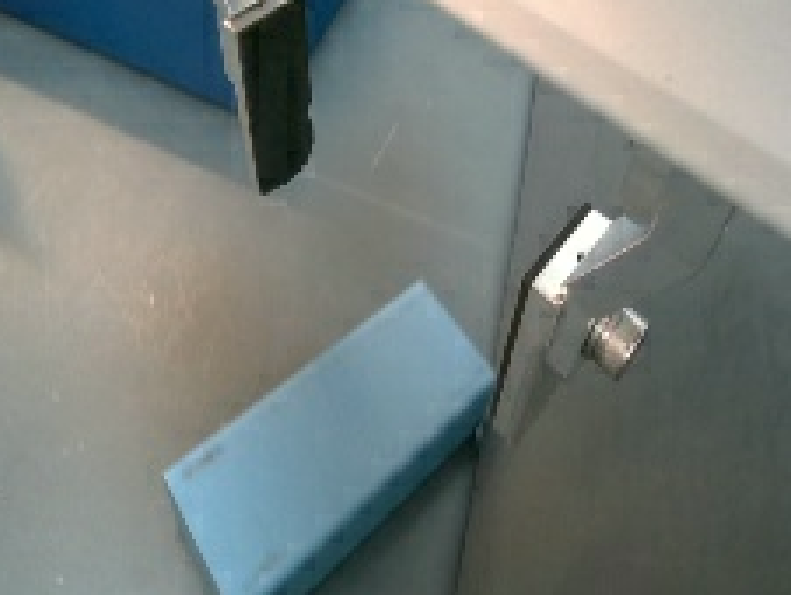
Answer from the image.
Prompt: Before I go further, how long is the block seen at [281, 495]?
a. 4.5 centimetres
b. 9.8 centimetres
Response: b

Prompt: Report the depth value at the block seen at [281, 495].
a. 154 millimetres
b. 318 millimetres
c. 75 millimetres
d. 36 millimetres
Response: a

